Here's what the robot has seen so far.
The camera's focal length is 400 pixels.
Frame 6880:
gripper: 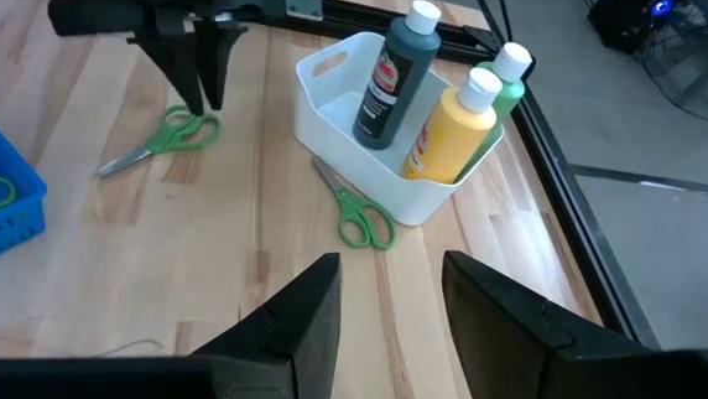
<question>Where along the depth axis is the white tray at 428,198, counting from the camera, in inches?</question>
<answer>14.6</answer>
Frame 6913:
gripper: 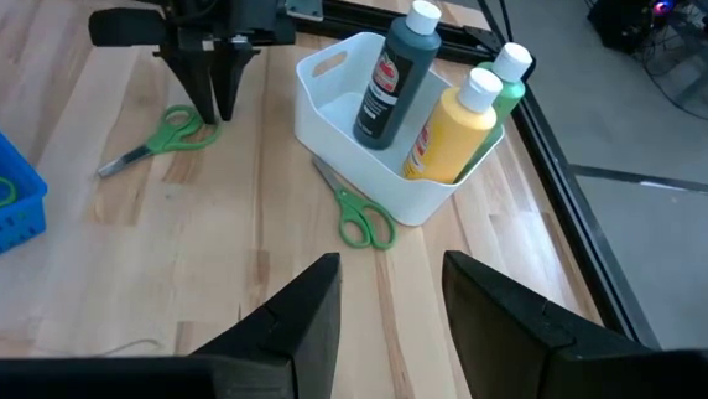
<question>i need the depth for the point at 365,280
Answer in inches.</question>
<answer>14.4</answer>
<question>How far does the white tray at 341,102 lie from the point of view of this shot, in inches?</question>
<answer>19.3</answer>
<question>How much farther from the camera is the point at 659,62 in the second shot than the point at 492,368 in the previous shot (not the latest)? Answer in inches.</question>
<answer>119.3</answer>
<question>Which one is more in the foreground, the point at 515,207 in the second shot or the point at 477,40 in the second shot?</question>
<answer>point at 515,207 in the second shot</answer>
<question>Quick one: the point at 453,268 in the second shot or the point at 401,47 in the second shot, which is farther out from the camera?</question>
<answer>point at 401,47 in the second shot</answer>
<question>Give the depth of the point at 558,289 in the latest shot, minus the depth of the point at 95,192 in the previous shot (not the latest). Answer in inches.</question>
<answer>2.9</answer>
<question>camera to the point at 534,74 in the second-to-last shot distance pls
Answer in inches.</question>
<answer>99.0</answer>
